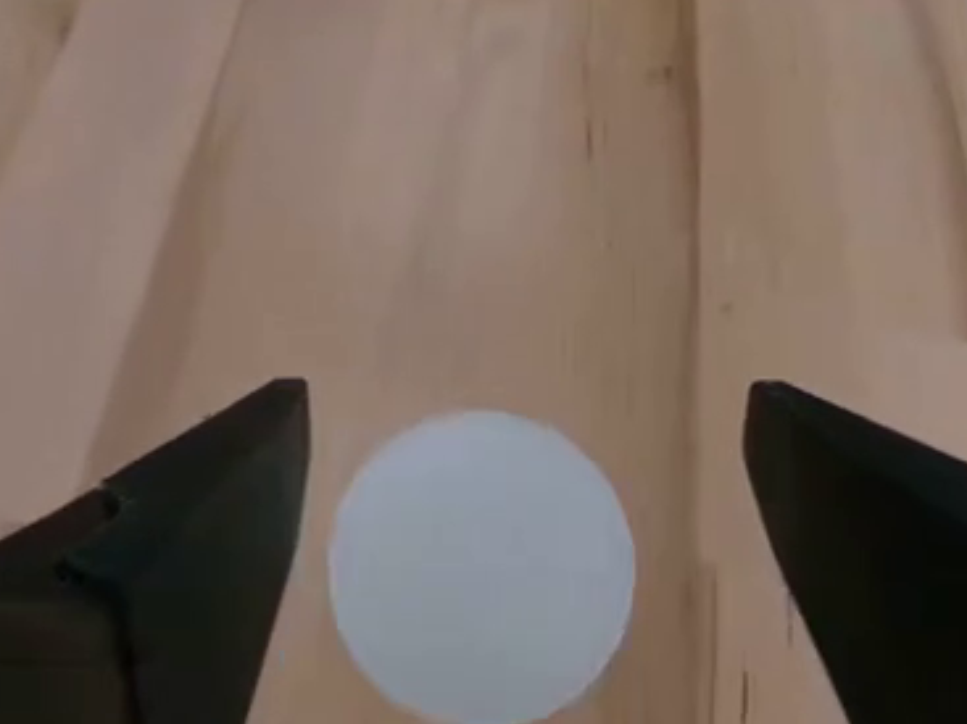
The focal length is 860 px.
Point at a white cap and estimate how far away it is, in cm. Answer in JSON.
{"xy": [483, 562], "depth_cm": 12.4}
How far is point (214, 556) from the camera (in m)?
0.074
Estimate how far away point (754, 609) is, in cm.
18.6
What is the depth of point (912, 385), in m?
0.213
